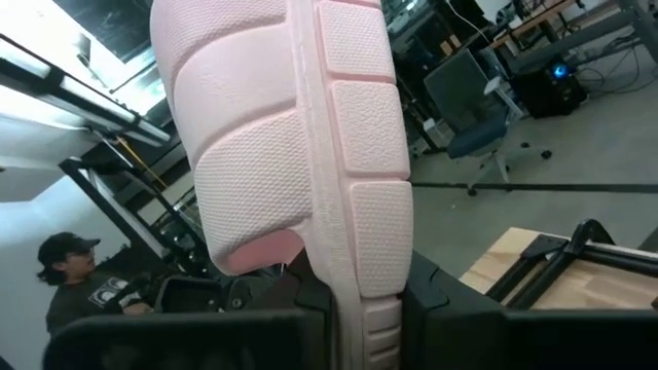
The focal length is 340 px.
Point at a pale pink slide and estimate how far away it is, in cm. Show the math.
Position in the image: (275, 66)
Edges: (197, 197), (407, 160)
Size in the image = √((407 - 197)² + (197 - 160)²) = 213 px
Actual size ≈ 5.5 cm
Depth = focal length × actual size / size in the image = 340 × 5.5 / 213 = 8.8 cm
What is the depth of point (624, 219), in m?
1.649
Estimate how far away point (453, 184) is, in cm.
344.1
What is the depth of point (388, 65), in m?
0.087
